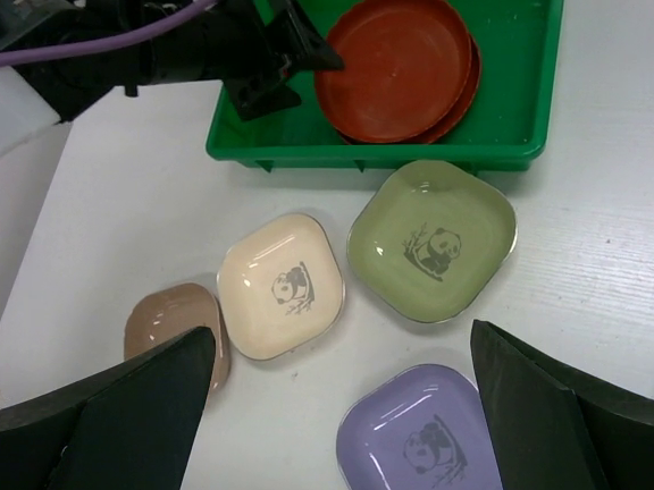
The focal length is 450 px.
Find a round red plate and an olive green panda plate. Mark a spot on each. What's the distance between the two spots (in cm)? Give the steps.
Round red plate: at (404, 50), depth ~ 49.1 cm
Olive green panda plate: at (435, 233), depth ~ 45.1 cm
Offset across the image ~ 20.7 cm
Depth offset = 49.1 - 45.1 = 4.0 cm
Distance = sqrt(offset across the image**2 + depth offset**2) = sqrt(20.7**2 + 4.0**2) = 21.1 cm
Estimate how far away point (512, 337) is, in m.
0.124
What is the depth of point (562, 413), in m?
0.083
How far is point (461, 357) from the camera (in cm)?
41.4
